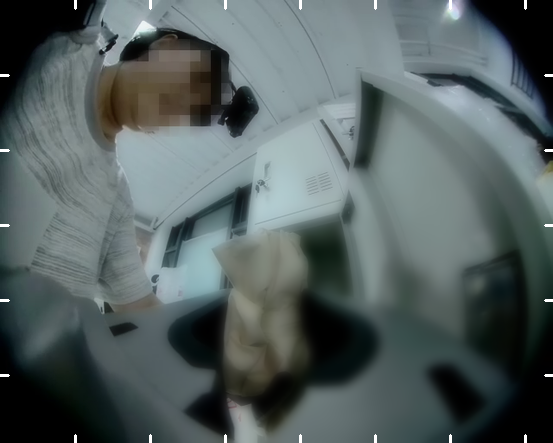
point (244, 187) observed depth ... 2075 millimetres
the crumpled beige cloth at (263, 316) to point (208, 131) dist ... 2004 millimetres
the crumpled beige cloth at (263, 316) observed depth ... 95 millimetres
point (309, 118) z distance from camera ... 1170 millimetres
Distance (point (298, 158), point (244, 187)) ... 1825 millimetres
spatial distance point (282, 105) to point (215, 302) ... 1745 millimetres
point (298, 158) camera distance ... 396 millimetres
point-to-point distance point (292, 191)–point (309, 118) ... 1385 millimetres
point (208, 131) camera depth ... 1376 millimetres
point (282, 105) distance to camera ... 1146 millimetres
